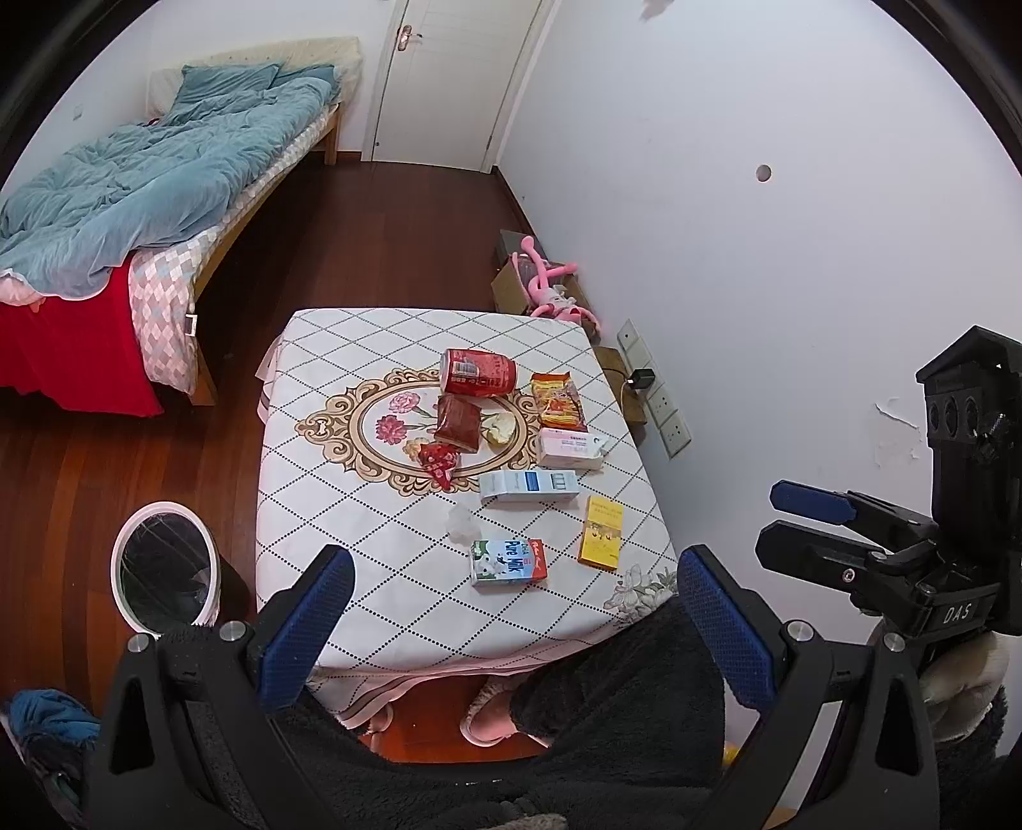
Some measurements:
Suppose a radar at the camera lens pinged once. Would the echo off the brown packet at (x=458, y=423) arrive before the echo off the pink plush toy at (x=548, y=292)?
yes
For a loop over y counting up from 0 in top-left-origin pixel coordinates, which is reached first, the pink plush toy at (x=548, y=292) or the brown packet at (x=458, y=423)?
the pink plush toy
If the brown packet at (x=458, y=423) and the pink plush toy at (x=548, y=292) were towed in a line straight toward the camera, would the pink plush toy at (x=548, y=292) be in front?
no
